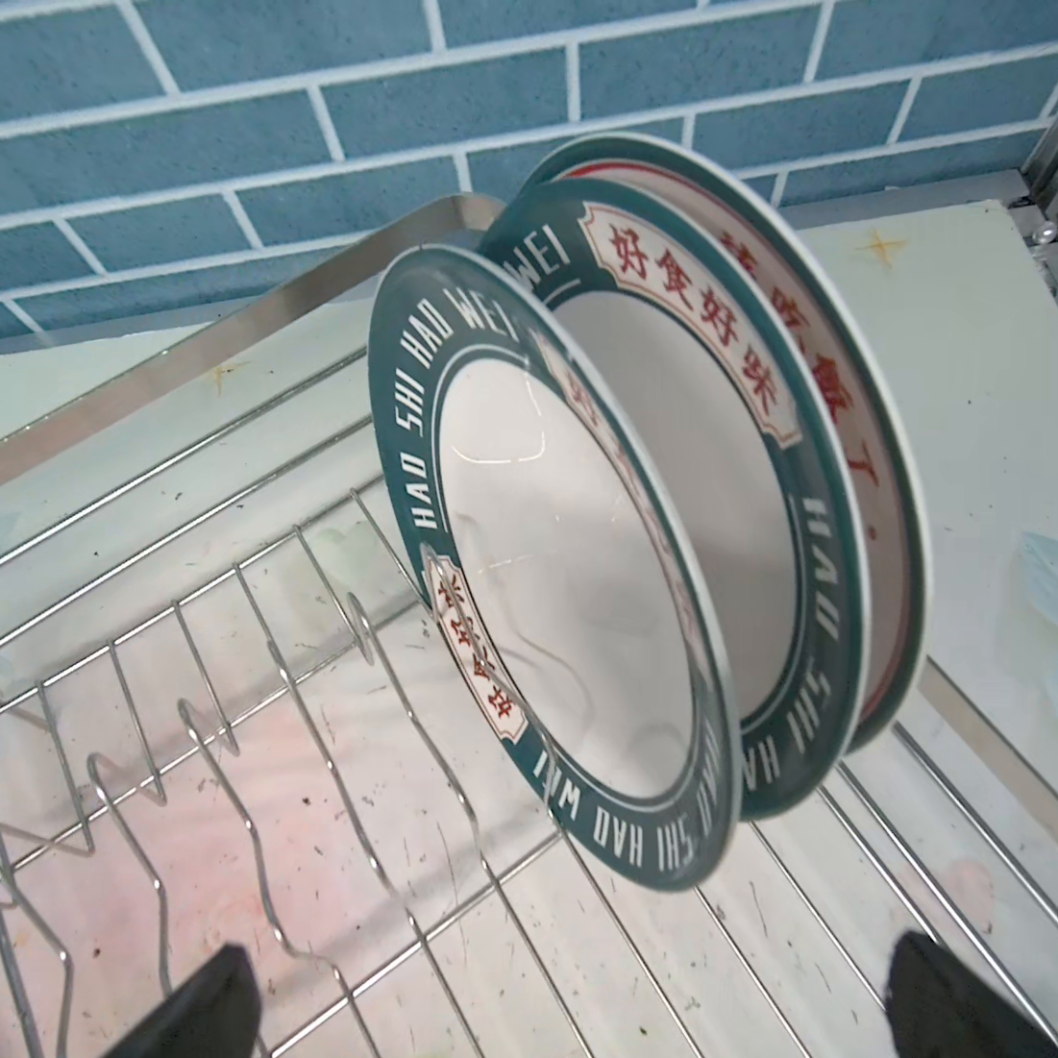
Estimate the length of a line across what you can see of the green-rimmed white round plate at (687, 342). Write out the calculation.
True size ≈ 13.6 cm
Opposite edges: (584, 179), (848, 746)
Size in the image = √((848 - 584)² + (746 - 179)²) = 625 px
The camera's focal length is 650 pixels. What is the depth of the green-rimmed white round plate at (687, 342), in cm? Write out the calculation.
Distance = focal length × true size / size in the image = 650 × 13.6 / 625 = 14.1 cm
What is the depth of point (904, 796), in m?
0.268
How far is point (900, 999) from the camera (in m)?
0.082
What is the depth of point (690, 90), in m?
0.338
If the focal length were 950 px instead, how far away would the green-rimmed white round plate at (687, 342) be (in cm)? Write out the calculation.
Distance = focal length × true size / size in the image = 950 × 13.6 / 625 = 20.7 cm
